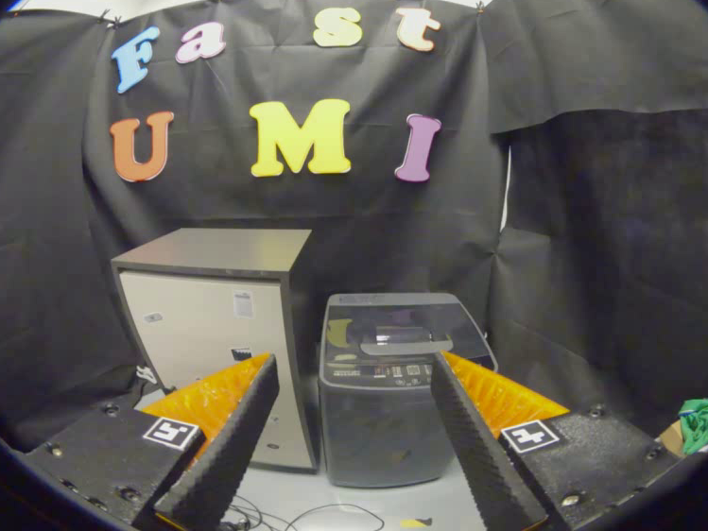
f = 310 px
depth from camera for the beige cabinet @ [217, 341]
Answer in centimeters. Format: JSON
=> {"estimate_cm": 51}
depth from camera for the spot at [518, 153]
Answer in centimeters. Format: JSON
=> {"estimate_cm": 89}
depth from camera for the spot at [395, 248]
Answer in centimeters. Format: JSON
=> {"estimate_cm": 115}
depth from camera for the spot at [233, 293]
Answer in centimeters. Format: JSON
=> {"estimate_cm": 47}
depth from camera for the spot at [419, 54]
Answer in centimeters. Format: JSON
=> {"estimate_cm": 83}
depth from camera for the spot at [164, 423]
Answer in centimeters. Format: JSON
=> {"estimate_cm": 7}
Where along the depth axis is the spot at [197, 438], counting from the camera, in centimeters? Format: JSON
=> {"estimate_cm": 7}
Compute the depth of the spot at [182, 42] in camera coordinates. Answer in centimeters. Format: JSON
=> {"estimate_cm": 70}
